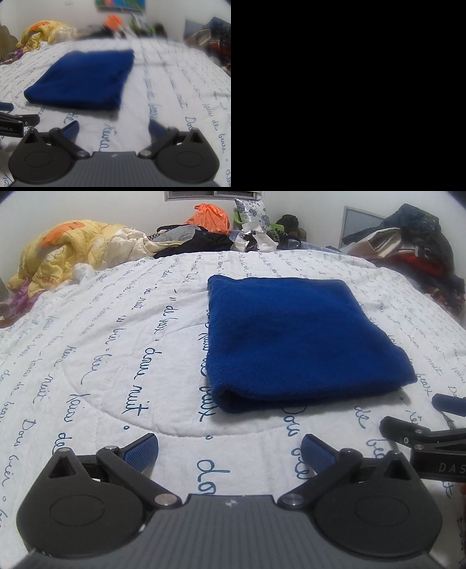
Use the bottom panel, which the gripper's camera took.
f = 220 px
(1) how far is point (72,357) from the orange bag at (210,216) in real life
(Unit: meters) Format: JSON
Solution: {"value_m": 1.531}
(2) Can you tell me whether the crumpled yellow quilt at (73,255) or point (295,378) is closer to the camera? Format: JSON
Solution: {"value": "point (295,378)"}
(3) Estimate how far from the lens the orange bag at (210,216) is. (Unit: meters) Format: JSON
Solution: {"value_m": 1.189}
(4) In this picture, how far from the camera is the white bedspread at (116,342) (meters)? Format: JSON
Solution: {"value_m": 0.239}
(5) Between the folded dark blue cloth at (297,342) and point (317,551), what's closest to the camera? Format: JSON
Solution: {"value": "point (317,551)"}
(6) Estimate how far the white bedspread at (116,342) lies from the folded dark blue cloth at (297,342) in the physical scene. (Unit: meters) Format: JSON
Solution: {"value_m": 0.211}
(7) distance from camera to point (223,422) (meters)? Format: JSON
Solution: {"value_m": 0.160}
(8) closest to cam between point (362,432) and point (72,357)? Format: JSON
Solution: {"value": "point (362,432)"}
